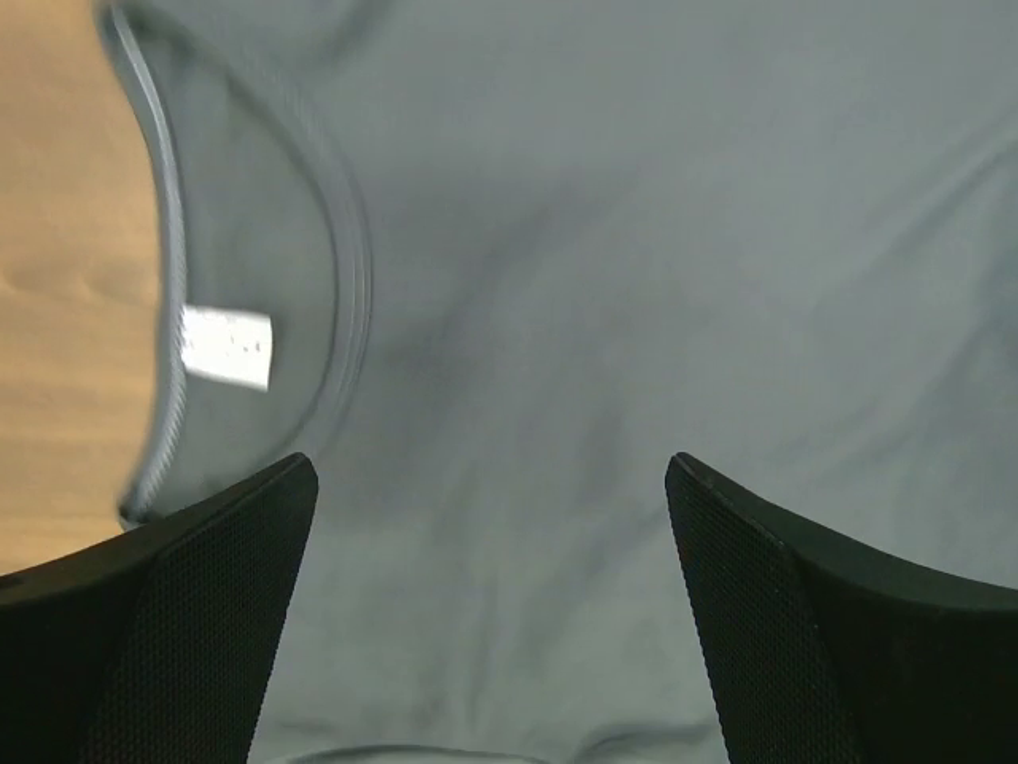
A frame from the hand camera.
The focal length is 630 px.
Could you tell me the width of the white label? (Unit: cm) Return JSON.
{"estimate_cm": 3.0}
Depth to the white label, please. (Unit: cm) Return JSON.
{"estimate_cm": 22.0}
